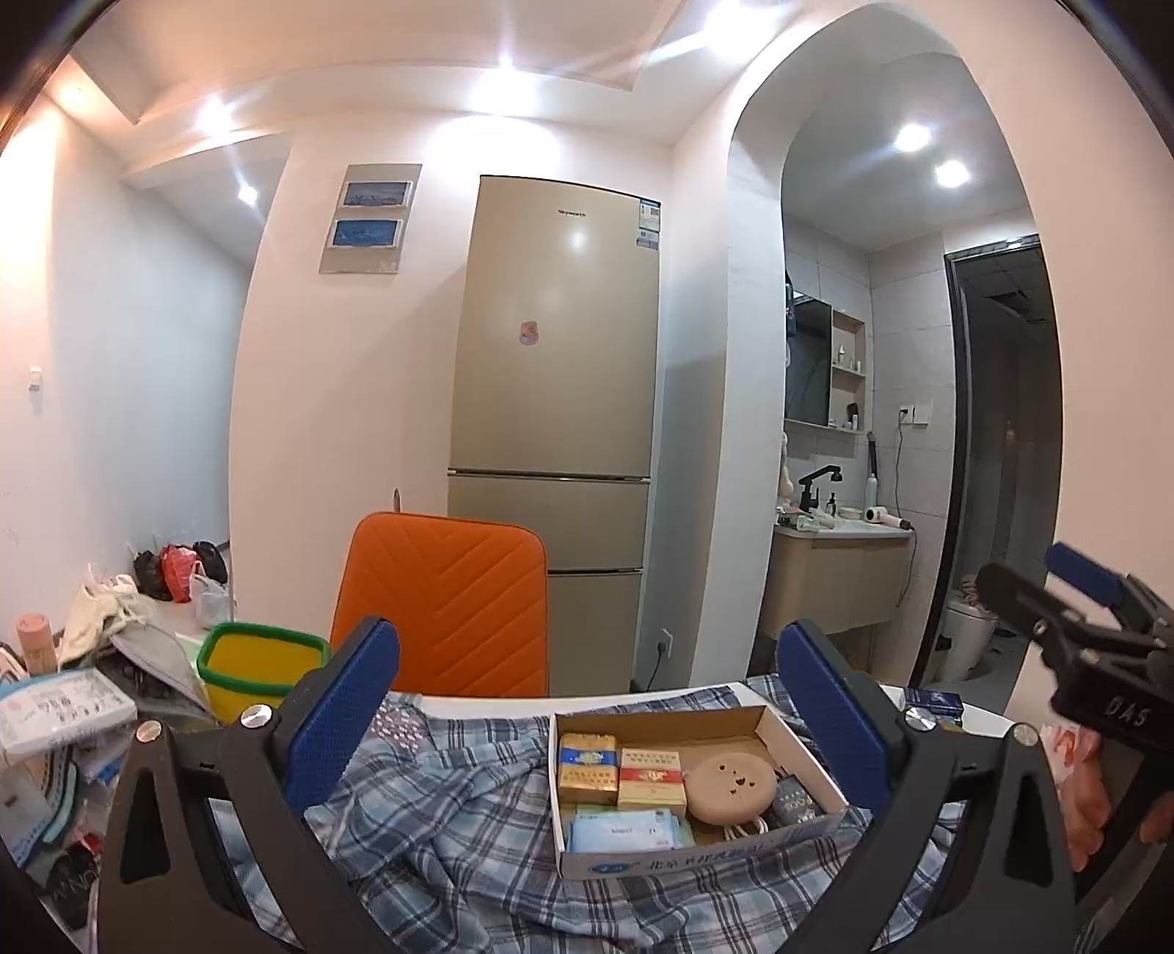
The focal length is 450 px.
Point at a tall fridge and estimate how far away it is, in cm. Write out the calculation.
Location: (556, 343)
Edge pixels: (453, 430), (650, 444)
Apparent size = √((650 − 453)² + (444 − 430)²) = 197 px
Physical size ≈ 49.9 cm
Depth = focal length × physical size / apparent size = 450 × 49.9 / 197 = 114.0 cm
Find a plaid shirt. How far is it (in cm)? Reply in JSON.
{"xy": [442, 839], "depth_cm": 24.9}
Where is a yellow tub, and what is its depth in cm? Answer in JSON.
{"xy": [246, 664], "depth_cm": 34.1}
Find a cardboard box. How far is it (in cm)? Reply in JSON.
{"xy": [752, 730], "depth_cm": 42.7}
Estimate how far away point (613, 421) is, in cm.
113.0
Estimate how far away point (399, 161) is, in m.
1.322
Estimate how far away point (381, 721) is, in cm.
37.1
